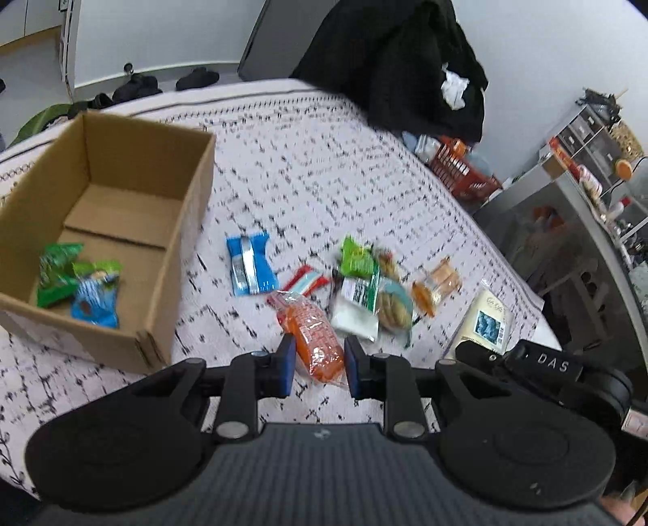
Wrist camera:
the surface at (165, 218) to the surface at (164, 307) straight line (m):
0.15
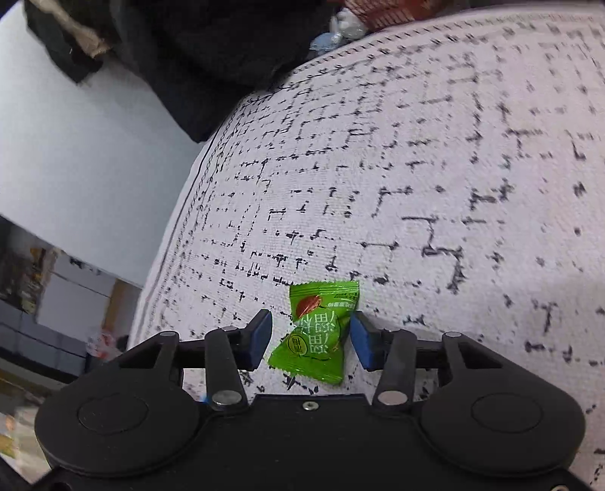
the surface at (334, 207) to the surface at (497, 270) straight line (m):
0.12
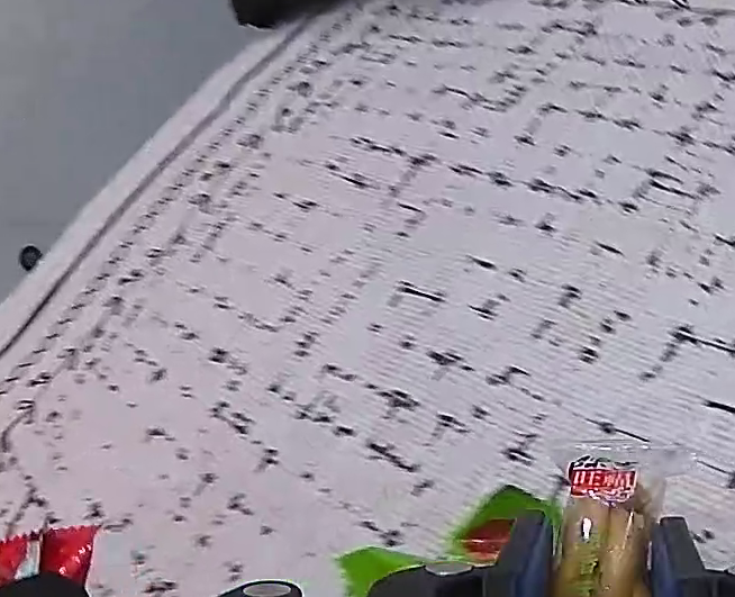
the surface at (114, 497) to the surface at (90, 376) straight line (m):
0.09
